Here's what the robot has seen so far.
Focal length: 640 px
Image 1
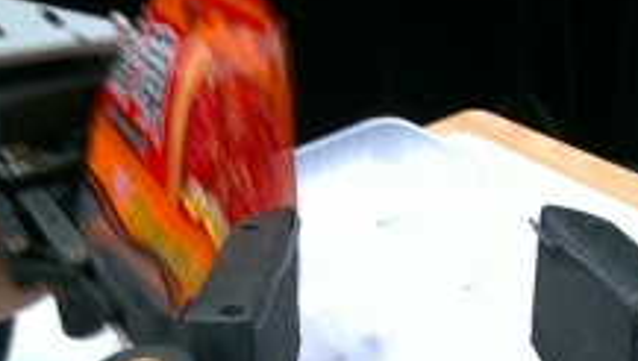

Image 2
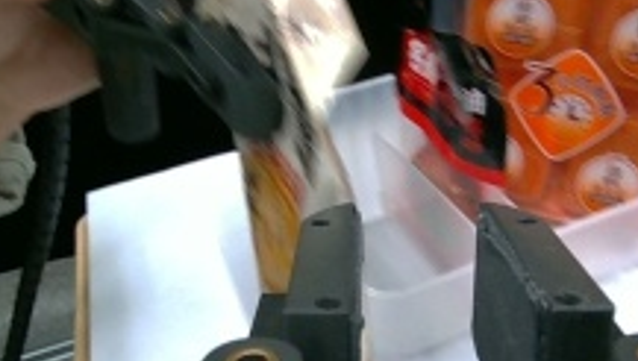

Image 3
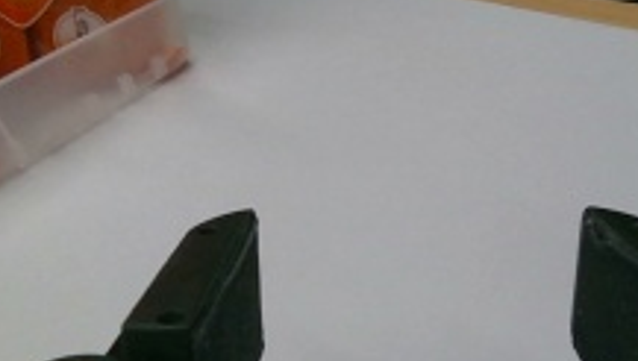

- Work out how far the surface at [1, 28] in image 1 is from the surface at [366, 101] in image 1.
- Roughly 132.7 cm.
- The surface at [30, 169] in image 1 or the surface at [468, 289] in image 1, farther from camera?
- the surface at [468, 289] in image 1
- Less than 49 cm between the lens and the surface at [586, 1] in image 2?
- yep
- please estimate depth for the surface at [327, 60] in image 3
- It's 40.5 cm away.
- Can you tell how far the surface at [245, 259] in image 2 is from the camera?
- Its depth is about 40.6 cm.
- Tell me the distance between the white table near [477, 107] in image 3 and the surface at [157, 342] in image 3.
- Straight line: 28.9 cm.
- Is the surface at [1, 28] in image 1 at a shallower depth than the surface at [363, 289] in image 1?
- yep
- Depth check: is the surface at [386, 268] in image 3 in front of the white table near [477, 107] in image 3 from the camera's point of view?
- yep
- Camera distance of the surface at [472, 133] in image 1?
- Roughly 71.5 cm from the viewpoint.
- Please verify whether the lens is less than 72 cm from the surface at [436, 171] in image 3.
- yep
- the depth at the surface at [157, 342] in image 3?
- Looks like 7.1 cm.
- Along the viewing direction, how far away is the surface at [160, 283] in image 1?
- The depth is 20.8 cm.
